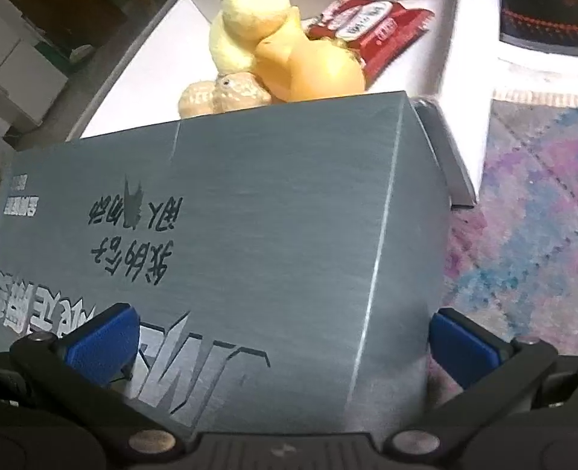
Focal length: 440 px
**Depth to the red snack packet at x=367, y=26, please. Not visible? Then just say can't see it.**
0.262 m

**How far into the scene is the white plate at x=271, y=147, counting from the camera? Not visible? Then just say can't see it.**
can't see it

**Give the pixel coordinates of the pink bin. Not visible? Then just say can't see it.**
can't see it

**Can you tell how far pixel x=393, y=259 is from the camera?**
0.116 m

